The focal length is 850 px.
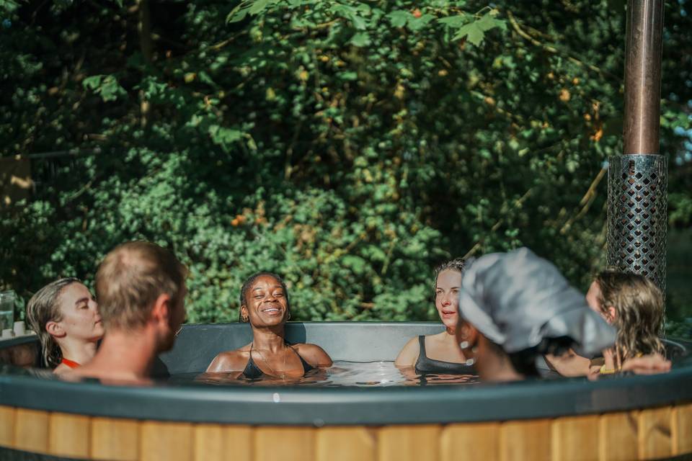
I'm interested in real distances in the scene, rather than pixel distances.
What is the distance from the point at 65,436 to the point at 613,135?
15.1 feet

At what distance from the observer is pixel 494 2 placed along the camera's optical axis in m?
7.71

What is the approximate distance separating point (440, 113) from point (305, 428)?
20.8 ft

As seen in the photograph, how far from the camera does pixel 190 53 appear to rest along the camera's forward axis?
7.65 meters

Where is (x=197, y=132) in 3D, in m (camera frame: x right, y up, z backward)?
(-1.35, 0.89, -7.67)

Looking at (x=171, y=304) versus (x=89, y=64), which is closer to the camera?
(x=171, y=304)

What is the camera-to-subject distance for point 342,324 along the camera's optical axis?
4.98m

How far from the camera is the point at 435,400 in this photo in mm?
2080

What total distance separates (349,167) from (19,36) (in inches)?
130

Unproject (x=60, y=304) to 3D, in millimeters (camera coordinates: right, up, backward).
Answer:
(-1148, -297, -3400)

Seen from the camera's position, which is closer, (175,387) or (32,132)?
(175,387)

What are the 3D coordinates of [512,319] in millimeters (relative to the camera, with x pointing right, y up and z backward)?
(390, -208, -1979)

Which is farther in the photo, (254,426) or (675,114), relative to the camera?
(675,114)

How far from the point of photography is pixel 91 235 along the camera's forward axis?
765 cm

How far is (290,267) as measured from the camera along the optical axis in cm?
756

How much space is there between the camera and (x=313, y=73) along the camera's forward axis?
7.91 meters

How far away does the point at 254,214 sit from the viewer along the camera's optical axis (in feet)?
25.7

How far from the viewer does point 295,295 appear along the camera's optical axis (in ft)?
24.8

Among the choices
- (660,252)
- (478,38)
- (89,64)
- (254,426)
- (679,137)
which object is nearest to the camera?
(254,426)

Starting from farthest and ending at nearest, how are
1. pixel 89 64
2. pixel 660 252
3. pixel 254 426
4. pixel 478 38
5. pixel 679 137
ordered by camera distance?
pixel 89 64
pixel 679 137
pixel 478 38
pixel 660 252
pixel 254 426

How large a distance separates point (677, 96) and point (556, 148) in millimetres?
1569

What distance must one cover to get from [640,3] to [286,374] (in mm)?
2485

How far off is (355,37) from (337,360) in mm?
2420
